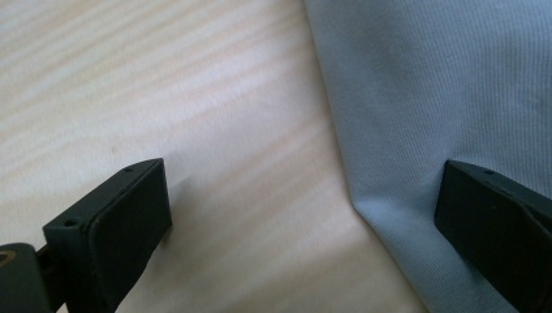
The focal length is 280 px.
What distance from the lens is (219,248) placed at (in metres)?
0.094

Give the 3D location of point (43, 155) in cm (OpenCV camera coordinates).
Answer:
(-8.5, 0.0, 10.3)

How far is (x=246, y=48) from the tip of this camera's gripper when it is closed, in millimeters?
56

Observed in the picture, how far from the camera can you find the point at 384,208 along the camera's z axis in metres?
0.088

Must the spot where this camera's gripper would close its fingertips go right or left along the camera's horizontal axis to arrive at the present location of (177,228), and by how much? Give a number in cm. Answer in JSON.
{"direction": "left", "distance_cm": 4.3}

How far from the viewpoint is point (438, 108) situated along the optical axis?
8.0 cm

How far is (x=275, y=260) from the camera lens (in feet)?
0.304

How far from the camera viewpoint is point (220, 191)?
9.9 cm

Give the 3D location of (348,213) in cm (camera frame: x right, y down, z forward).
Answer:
(2.5, 1.9, 9.7)

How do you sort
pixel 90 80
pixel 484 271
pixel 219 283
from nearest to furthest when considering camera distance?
pixel 484 271
pixel 219 283
pixel 90 80

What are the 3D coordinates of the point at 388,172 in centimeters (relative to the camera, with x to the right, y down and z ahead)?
(3.4, 0.5, 8.6)

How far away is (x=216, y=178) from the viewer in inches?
3.97

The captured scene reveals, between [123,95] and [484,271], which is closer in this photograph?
[484,271]

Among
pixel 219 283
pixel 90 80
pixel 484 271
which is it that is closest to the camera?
pixel 484 271

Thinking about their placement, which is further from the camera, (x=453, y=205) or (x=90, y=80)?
(x=90, y=80)

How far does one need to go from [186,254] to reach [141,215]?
0.028 m

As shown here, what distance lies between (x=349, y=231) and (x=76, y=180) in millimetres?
98

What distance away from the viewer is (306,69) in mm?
112

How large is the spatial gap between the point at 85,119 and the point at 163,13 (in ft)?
0.177

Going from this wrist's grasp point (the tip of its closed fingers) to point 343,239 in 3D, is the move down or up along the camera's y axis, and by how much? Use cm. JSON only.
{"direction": "down", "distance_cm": 2.0}

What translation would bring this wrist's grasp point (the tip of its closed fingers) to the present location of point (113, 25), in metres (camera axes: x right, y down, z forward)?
(-0.077, -0.062, 0.004)

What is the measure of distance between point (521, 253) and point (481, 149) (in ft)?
0.109

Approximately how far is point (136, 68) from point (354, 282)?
4.46 inches

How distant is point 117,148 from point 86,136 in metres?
0.013

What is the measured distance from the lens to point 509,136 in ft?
0.265

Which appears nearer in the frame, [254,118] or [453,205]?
[453,205]

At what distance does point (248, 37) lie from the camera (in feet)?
0.382
